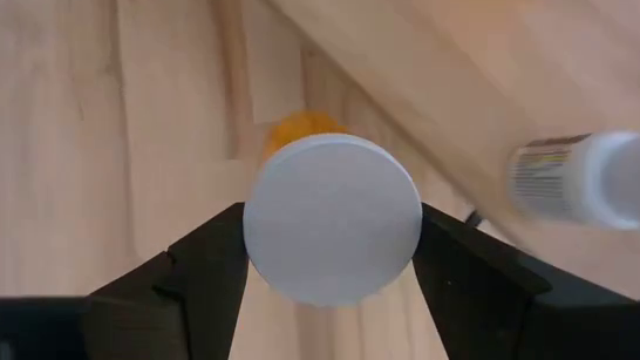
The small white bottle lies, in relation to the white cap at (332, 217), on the right side of it in the image.
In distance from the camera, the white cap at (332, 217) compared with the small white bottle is closer.
